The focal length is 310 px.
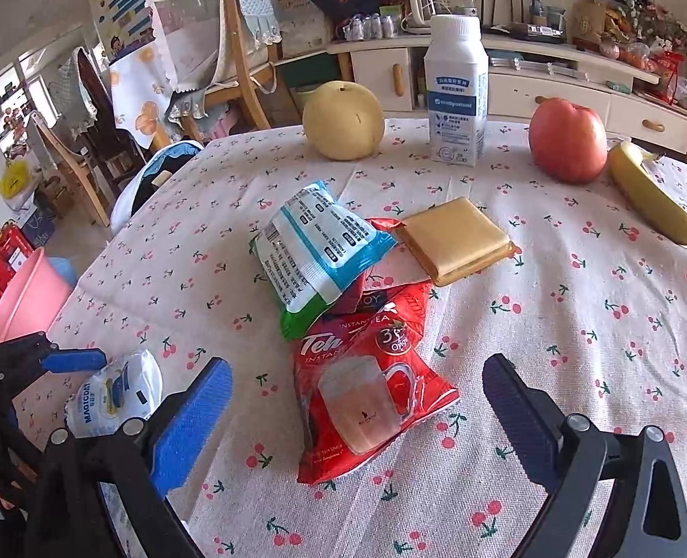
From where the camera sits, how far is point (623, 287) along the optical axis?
0.138m

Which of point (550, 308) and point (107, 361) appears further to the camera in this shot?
point (107, 361)

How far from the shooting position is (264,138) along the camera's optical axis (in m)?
0.394

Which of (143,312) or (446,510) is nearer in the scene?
(446,510)

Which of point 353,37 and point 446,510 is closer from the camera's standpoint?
point 446,510

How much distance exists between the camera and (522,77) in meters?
0.859

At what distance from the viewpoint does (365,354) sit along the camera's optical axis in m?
0.120

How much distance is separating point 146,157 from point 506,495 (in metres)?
1.612

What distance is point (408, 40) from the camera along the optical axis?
0.918m

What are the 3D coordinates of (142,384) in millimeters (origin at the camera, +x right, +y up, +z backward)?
(-121, -63, -149)

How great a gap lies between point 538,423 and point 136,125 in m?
1.474

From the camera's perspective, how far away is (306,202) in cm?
19.6

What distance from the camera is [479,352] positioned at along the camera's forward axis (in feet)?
0.470

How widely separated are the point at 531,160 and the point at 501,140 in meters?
0.045

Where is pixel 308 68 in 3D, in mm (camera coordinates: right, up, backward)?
(-177, 973, -1196)

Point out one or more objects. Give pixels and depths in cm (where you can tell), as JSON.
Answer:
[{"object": "pear", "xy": [343, 121], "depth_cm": 25.3}, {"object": "green-blue-white packet", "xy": [313, 252], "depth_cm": 16.3}, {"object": "banana", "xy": [653, 196]}, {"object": "tan square packet", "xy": [454, 239], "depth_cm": 18.4}, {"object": "pink bin", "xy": [25, 297]}, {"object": "TV cabinet", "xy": [535, 80], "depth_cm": 84.7}]

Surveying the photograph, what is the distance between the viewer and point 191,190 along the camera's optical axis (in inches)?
13.39

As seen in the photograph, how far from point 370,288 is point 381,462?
0.101 metres
